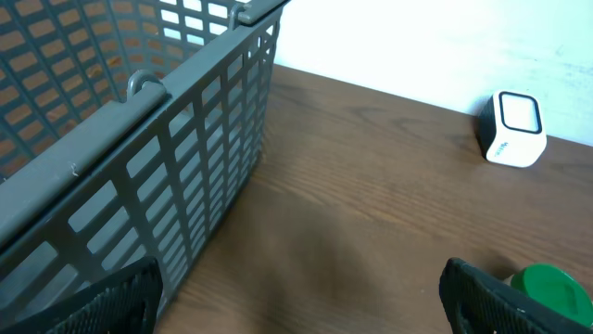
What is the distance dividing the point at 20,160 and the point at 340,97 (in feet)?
1.71

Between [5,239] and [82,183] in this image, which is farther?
[82,183]

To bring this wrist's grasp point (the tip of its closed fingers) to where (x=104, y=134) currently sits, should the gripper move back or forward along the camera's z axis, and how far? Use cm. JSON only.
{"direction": "forward", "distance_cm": 1.9}

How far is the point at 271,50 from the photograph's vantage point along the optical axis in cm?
28.6

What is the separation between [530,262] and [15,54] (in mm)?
683

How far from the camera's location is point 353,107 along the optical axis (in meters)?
0.62

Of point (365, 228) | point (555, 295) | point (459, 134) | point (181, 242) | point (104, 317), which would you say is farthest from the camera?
point (459, 134)

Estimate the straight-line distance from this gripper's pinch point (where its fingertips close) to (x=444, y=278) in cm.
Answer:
4.7

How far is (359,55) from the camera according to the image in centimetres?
63.1

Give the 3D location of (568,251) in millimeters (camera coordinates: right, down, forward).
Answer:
(394, 123, 435)

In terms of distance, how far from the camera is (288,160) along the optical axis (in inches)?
19.55

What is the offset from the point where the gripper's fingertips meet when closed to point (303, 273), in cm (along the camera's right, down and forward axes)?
(0.6, 9.7, 27.6)

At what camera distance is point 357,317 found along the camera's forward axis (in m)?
0.34

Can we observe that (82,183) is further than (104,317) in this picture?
Yes

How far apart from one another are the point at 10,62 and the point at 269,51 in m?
0.28

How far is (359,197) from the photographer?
0.46m

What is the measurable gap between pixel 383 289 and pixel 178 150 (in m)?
0.31

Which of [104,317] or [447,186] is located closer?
[104,317]

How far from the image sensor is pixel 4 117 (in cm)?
32.3

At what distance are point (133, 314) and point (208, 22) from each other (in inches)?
14.65

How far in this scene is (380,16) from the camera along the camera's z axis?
0.57 m

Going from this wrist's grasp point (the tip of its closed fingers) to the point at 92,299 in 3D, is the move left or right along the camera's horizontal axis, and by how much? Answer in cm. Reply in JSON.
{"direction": "left", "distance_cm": 4.7}

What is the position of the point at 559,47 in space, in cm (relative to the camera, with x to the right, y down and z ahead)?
(45.2, -20.8, 51.8)

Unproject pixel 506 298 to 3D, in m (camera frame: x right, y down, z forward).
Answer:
(0.047, 0.030, 0.067)

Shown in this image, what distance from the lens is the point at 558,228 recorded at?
46.3cm

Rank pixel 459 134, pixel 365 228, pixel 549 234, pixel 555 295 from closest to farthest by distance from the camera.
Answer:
pixel 555 295, pixel 365 228, pixel 549 234, pixel 459 134

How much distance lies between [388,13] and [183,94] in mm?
531
